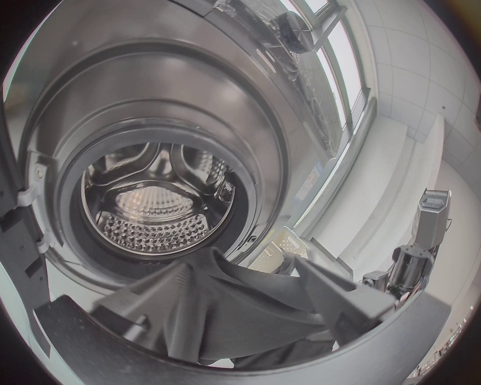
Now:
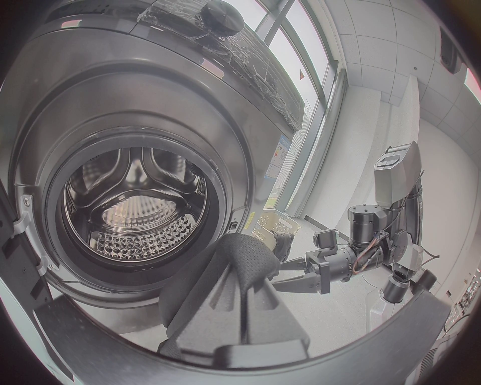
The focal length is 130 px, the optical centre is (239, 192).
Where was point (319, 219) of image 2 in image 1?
[325, 244]
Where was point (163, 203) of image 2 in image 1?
[180, 199]
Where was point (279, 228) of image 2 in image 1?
[286, 246]
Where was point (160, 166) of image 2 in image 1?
[186, 162]
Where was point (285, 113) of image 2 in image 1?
[327, 139]
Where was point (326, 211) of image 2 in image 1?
[333, 237]
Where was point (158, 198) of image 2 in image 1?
[175, 193]
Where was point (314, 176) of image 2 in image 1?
[329, 199]
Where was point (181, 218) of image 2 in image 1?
[195, 217]
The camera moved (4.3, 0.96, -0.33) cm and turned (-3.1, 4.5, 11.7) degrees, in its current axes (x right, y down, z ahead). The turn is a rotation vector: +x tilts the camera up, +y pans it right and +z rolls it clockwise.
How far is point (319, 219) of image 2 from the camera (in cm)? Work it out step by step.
In image 1: (325, 244)
Lens distortion: too large to triangulate
Depth by eye ≈ 200.0 cm
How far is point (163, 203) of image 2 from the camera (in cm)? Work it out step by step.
In image 1: (180, 199)
Lens distortion: too large to triangulate
Depth by eye ≈ 48.3 cm
